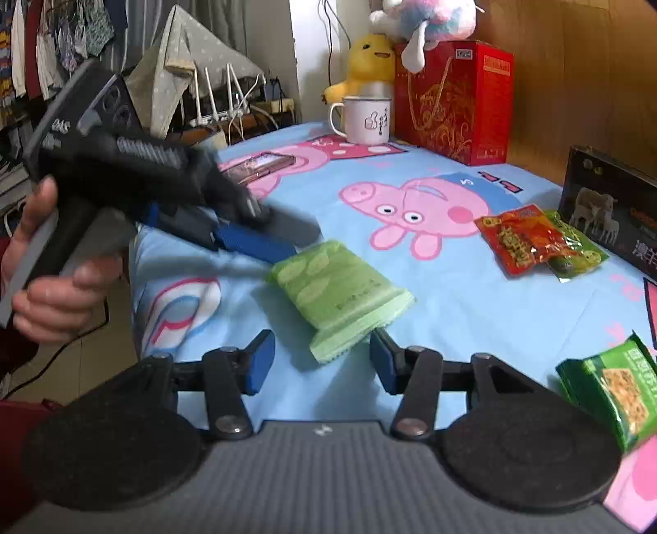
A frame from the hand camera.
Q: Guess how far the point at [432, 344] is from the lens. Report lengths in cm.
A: 16.2 cm
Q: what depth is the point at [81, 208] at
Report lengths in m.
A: 0.127 m
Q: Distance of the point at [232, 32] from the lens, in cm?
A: 84.6 cm
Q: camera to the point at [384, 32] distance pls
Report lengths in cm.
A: 43.4 cm
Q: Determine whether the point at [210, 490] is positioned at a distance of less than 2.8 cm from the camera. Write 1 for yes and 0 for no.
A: 0
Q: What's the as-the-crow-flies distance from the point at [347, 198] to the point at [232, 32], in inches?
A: 39.8 in
